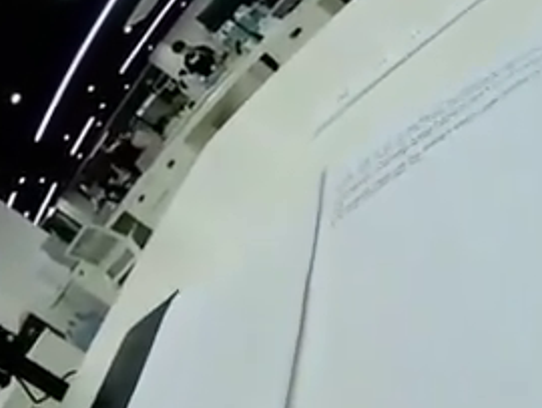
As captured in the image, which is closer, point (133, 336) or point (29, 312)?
point (133, 336)

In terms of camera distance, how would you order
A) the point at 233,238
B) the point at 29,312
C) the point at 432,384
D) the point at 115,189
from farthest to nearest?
the point at 115,189 > the point at 29,312 > the point at 233,238 > the point at 432,384

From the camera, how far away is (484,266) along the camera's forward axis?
107 millimetres

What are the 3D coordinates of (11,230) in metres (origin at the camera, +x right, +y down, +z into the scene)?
(-2.844, 0.167, 4.078)

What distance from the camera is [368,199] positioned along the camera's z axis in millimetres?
189

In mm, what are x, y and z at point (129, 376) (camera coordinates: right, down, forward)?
(-114, 139, 311)

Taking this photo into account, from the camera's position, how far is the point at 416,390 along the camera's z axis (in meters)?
0.095

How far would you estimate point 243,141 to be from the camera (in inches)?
24.96

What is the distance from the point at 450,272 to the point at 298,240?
113mm

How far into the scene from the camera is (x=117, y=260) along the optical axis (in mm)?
3170

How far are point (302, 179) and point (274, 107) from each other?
336 mm

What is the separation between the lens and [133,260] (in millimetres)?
3146

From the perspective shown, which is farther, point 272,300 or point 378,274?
point 272,300

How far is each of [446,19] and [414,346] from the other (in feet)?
0.942

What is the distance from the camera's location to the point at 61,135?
520.8cm

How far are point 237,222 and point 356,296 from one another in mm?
226

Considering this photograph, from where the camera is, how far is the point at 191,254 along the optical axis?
41.7cm

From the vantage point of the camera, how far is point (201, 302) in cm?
27.9

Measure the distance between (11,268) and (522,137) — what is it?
15.169ft

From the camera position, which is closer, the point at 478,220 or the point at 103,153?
the point at 478,220

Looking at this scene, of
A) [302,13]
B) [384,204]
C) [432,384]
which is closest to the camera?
[432,384]

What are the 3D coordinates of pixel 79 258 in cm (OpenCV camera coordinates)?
(-155.7, 40.2, 320.0)

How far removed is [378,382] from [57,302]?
4329 millimetres
